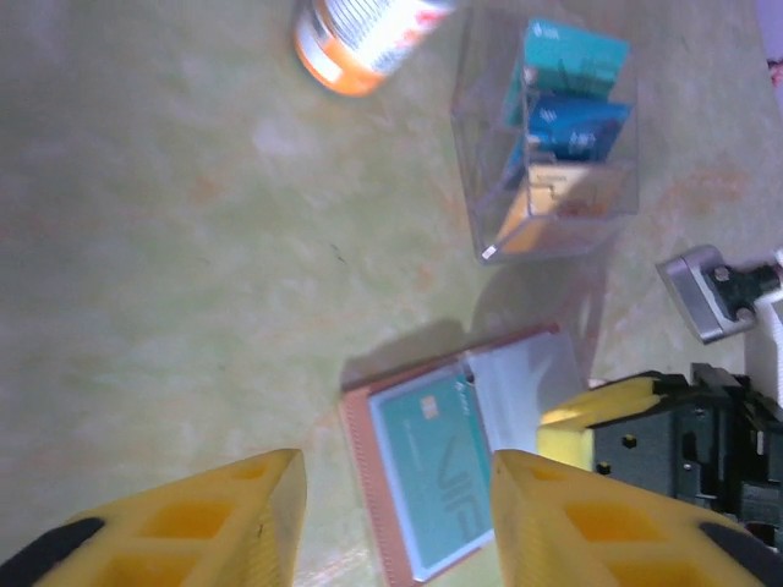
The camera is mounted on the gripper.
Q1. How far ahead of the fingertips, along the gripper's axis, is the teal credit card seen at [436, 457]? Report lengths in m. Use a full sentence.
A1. The forward distance from the fingertips along the gripper's pointing direction to the teal credit card seen at [436, 457] is 0.107 m.

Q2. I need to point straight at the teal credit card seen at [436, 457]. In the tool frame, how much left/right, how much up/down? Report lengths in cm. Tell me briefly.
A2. Go 2.0 cm to the right and 12.3 cm down.

